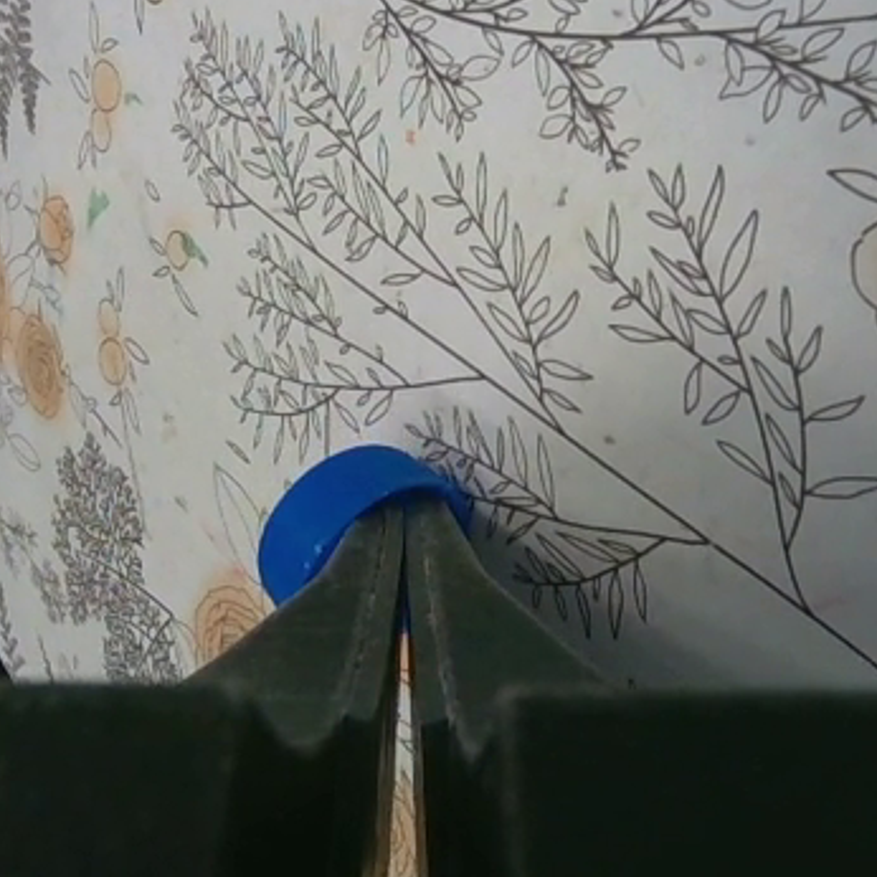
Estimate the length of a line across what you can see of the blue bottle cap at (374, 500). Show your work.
Real span ≈ 2.8 cm
Endpoints: (258, 549), (438, 474)
Span in pixels = √((438 − 258)² + (549 − 474)²) = 195 px
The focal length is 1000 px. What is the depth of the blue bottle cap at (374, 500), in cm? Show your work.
Distance from the camera = focal length × real span / span in pixels = 1000 × 2.8 / 195 = 14.4 cm
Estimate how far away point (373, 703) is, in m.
0.07
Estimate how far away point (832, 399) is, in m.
0.11
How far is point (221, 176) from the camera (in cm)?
18.5
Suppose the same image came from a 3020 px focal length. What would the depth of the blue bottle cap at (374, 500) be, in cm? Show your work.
Distance from the camera = focal length × real span / span in pixels = 3020 × 2.8 / 195 = 43.4 cm
